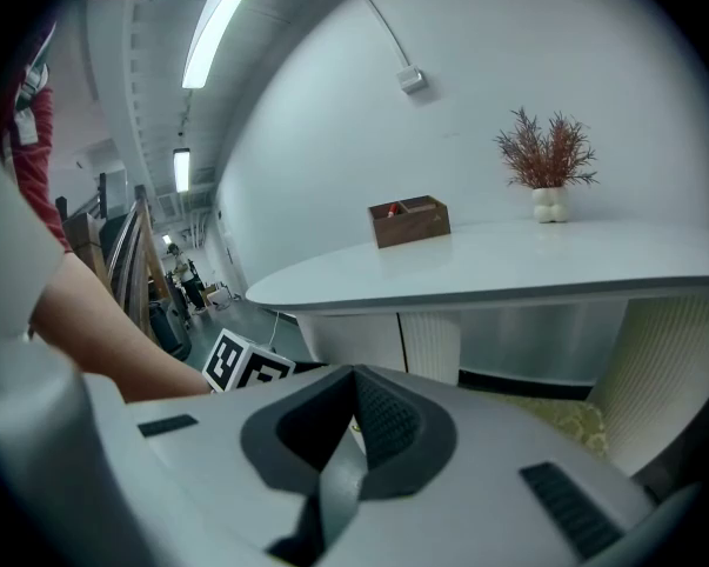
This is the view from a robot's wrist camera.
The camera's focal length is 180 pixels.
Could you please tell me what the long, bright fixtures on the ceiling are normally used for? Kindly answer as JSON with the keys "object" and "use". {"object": "ceiling light", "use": "lighting up the room"}
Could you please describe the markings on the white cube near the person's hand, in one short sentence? The cube has black-and-white square marker patterns on its faces.
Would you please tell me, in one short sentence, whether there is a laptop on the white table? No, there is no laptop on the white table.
What distance is the wooden box at (408, 222) from the camera at (cm)? Return JSON. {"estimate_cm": 41.3}
Report the depth value at the surface at (481, 379). Answer in cm. Return JSON. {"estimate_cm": 71.3}
